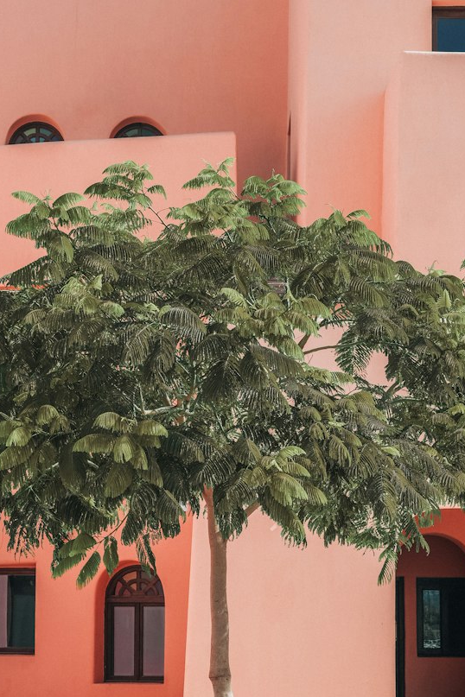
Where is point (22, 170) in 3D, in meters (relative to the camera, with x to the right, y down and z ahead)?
(-3.12, -2.65, 22.16)

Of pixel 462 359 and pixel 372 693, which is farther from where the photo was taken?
pixel 372 693

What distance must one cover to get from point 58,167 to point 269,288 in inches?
464

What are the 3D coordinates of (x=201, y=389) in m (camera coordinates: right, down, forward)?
(-0.21, 0.28, 10.20)

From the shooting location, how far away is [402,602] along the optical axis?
21.2m

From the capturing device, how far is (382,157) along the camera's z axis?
19.4m

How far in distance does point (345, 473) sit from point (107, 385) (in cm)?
180

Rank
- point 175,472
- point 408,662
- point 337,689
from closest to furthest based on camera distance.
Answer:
1. point 175,472
2. point 337,689
3. point 408,662

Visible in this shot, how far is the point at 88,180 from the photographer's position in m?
22.0

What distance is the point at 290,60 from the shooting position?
23242mm

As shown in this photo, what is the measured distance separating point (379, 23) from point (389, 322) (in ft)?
31.1

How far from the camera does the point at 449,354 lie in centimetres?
1128

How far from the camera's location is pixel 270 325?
401 inches

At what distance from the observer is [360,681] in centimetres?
1662

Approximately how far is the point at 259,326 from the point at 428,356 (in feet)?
6.01

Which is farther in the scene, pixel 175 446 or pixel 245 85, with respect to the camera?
pixel 245 85

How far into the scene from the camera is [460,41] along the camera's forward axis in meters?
19.6

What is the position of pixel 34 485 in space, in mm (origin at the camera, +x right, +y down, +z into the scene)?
(-1409, 973, 10732)

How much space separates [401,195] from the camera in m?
17.6

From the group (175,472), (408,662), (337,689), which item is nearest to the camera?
(175,472)

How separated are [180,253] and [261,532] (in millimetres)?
6735

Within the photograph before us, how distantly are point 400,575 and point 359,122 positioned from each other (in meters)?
6.44
